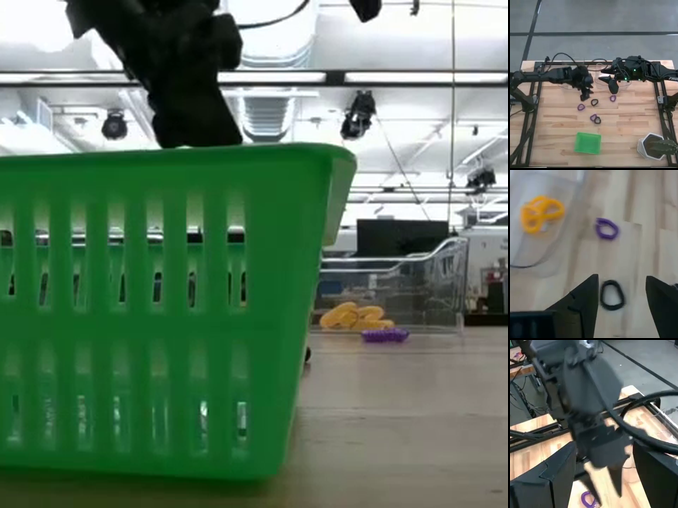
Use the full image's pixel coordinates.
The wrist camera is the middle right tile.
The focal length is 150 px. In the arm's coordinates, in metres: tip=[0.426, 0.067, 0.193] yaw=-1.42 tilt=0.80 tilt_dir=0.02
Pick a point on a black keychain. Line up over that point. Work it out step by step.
Black keychain: at (612, 294)
Spot straight below the gripper: (603, 308)
Error right in the picture: about 0.017 m
Error up in the picture: about 0.026 m
Picture right, in the arm's axes = (cos(yaw), sin(yaw)) = (cos(-1.42), sin(-1.42)) = (0.150, -0.989)
Picture up, in the arm's axes = (-sin(yaw), cos(yaw)) = (0.989, 0.150)
Move = error right * picture right + error up * picture up = 0.017 * (0.150, -0.989) + 0.026 * (0.989, 0.150) = (0.028, -0.013) m
Target = tip + move = (0.426, 0.067) + (0.028, -0.013) = (0.454, 0.054) m
Length of the move = sqrt(0.028^2 + (-0.013)^2) = 0.031 m
Lined up to begin with (within 0.02 m)? 0.031 >= 0.02, so no
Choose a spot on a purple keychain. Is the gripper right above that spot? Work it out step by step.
Purple keychain: at (607, 229)
Spot straight below the gripper: (603, 308)
Error right in the picture: about 0.004 m
Error up in the picture: about 0.169 m
Picture right, in the arm's axes = (cos(yaw), sin(yaw)) = (cos(-1.42), sin(-1.42)) = (0.150, -0.989)
Picture up, in the arm's axes = (-sin(yaw), cos(yaw)) = (0.989, 0.150)
Move = error right * picture right + error up * picture up = 0.004 * (0.150, -0.989) + 0.169 * (0.989, 0.150) = (0.168, 0.021) m
Target = tip + move = (0.426, 0.067) + (0.168, 0.021) = (0.594, 0.088) m
Length of the move = sqrt(0.168^2 + 0.021^2) = 0.169 m
Lined up (within 0.02 m)? 0.169 >= 0.02, so no
